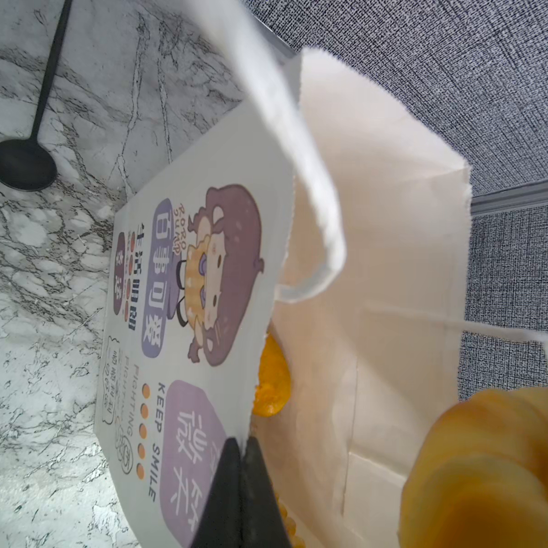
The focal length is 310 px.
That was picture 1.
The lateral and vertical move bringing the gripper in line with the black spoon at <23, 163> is 18.1 cm to the left and 5.3 cm up.
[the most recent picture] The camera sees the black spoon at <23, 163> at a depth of 26.6 cm.
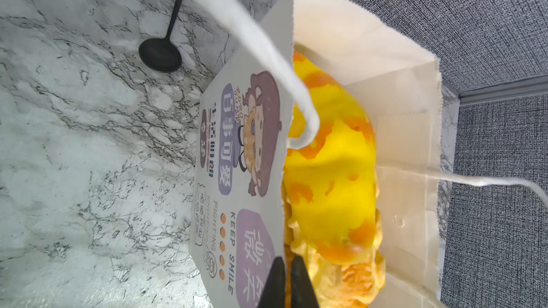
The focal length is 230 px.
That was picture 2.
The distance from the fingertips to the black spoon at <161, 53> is 30.2 cm.
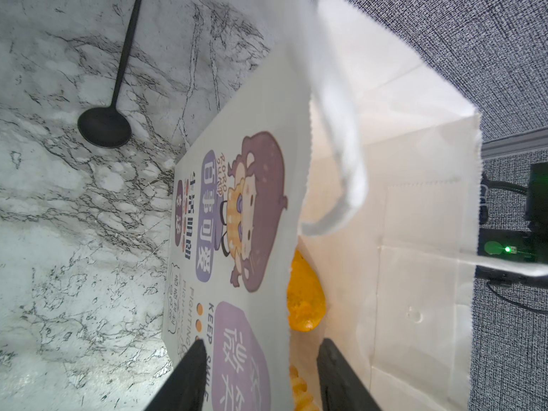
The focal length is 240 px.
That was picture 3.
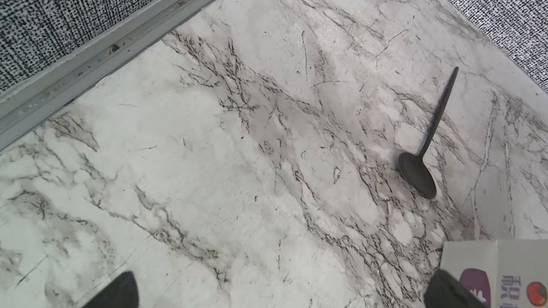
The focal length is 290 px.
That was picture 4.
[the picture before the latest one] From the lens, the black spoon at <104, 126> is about 26.1 cm away.
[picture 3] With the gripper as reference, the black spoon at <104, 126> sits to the left.
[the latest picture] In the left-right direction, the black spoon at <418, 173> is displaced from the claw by 14.6 cm to the right.
